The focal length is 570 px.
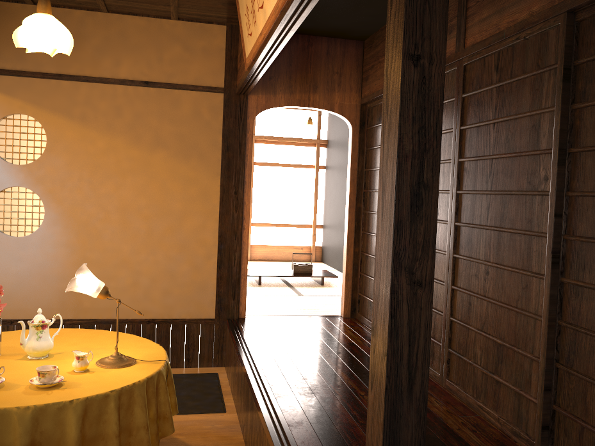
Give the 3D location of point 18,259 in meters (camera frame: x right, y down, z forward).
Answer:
(-2.31, 0.30, 4.73)

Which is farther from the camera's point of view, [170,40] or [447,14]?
[170,40]

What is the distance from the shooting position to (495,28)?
3.02m

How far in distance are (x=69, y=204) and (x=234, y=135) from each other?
150cm

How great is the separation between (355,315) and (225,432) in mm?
1967

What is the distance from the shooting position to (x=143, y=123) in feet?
16.0

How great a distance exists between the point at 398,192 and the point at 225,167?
12.8ft

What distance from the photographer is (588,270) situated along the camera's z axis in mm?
2377

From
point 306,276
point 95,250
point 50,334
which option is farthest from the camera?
point 306,276

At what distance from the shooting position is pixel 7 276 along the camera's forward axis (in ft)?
15.5

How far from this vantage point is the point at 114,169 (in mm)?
4841

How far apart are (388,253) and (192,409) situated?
3.25m

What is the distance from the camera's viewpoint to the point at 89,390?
2496 mm

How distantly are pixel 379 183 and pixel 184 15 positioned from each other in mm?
3971

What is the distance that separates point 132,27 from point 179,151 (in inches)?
43.8

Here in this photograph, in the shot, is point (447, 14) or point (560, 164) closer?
point (447, 14)

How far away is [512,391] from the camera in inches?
111

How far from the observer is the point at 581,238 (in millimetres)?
2402

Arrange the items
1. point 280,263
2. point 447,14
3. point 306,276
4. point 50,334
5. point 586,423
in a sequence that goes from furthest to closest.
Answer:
point 280,263, point 306,276, point 50,334, point 586,423, point 447,14

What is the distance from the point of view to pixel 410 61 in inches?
48.8

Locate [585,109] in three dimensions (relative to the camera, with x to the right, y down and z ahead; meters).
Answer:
(1.24, -0.49, 2.42)

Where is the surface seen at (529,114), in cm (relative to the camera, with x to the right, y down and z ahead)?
(112, -52, 272)

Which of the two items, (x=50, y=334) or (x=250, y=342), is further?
(x=250, y=342)
